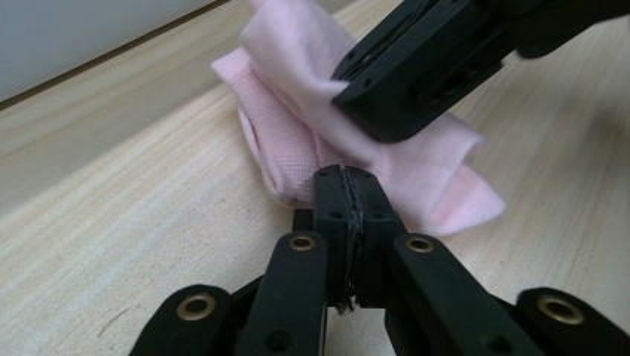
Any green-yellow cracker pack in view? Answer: no
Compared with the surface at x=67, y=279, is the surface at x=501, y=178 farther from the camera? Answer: yes
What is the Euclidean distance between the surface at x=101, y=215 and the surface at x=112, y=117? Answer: approximately 1.6 inches
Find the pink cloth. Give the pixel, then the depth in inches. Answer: x=297, y=140, 4.3 inches
